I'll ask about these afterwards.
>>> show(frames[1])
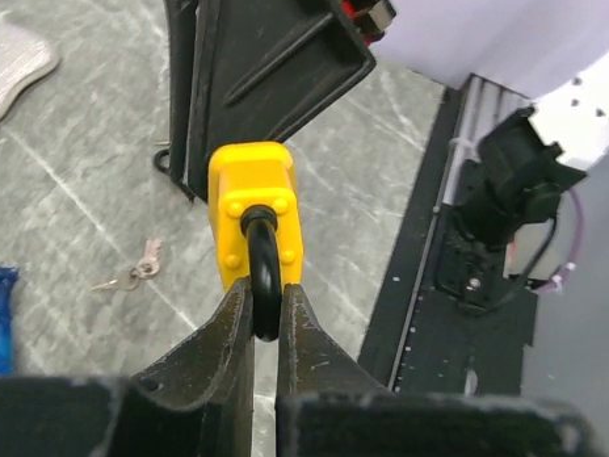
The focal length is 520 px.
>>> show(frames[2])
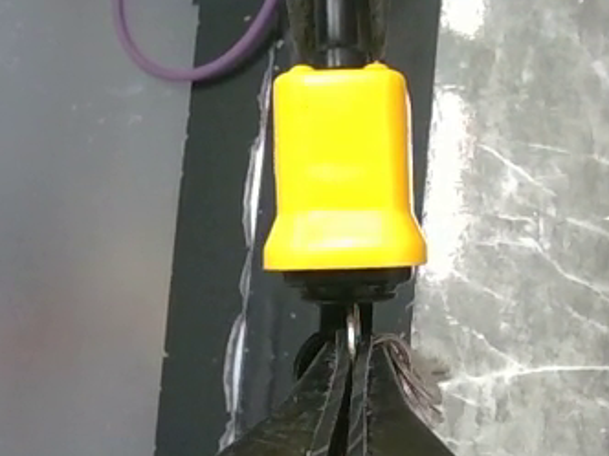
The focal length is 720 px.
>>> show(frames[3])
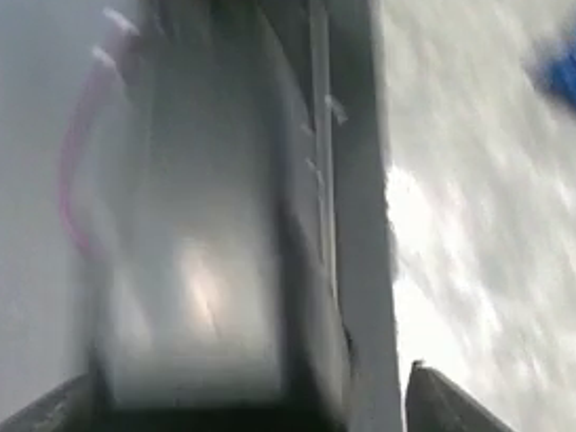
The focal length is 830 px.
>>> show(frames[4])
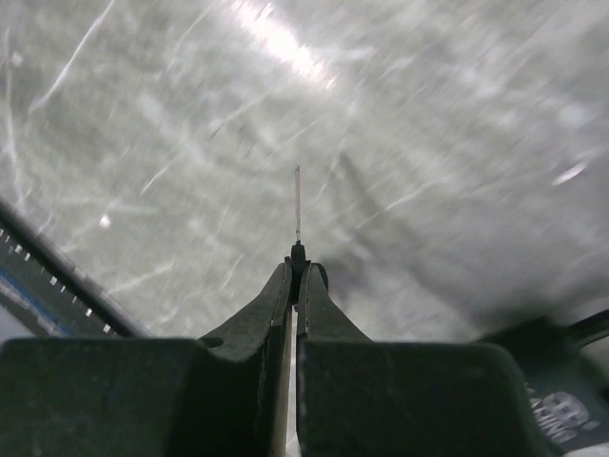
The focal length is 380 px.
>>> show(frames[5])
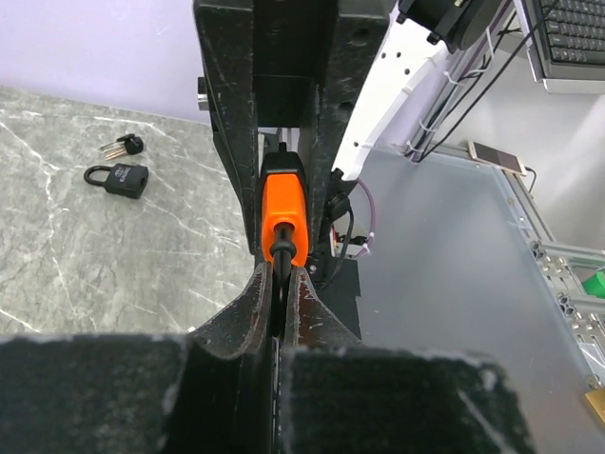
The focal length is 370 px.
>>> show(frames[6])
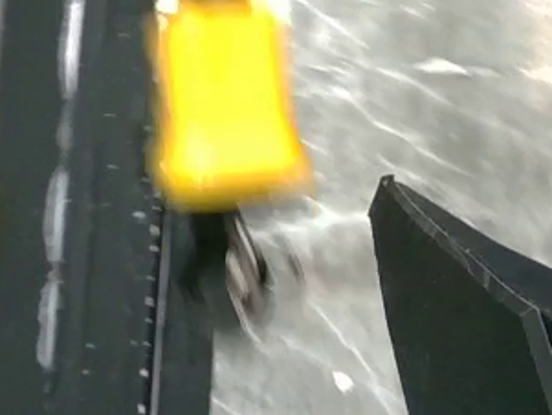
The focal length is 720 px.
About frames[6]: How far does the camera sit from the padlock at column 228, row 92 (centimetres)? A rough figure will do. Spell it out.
Thirteen centimetres.
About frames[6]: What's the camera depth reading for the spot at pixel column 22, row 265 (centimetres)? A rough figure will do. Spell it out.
Forty-four centimetres.
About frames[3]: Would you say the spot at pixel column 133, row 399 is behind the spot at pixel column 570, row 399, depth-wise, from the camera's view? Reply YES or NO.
NO.
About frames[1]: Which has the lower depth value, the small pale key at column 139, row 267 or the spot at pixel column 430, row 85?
The small pale key at column 139, row 267.
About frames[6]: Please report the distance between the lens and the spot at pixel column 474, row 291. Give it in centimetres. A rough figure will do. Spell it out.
Ten centimetres.
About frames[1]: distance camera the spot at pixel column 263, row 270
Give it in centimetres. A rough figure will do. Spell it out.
Fourteen centimetres.
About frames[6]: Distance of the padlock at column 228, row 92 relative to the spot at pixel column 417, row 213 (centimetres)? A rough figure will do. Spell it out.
Four centimetres.
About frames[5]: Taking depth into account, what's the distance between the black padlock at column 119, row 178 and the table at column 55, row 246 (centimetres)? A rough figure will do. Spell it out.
Thirteen centimetres.
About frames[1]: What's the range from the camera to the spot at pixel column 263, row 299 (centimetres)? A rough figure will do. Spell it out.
Thirteen centimetres.
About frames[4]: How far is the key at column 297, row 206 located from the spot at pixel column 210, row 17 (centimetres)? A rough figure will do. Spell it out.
Nine centimetres.
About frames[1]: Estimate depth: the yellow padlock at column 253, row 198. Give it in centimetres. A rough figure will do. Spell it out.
Fifteen centimetres.
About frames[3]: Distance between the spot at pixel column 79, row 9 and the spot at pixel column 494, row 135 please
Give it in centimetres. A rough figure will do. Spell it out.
Thirty-five centimetres.
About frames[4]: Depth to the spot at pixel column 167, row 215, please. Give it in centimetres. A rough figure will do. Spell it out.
Twenty-three centimetres.
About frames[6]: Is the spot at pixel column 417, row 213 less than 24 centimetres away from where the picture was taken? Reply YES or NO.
YES.
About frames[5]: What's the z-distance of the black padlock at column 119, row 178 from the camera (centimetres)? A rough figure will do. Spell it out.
Fifty-six centimetres.
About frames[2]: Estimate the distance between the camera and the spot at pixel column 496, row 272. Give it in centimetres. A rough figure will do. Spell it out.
Thirty-nine centimetres.
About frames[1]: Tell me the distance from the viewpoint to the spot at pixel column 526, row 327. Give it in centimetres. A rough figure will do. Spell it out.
Fifty-two centimetres.
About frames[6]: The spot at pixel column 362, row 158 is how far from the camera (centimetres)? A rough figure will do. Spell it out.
Forty centimetres.
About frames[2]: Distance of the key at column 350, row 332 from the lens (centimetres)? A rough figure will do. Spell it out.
Thirteen centimetres.
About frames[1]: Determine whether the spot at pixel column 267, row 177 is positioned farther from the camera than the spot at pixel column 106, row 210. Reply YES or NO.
NO.
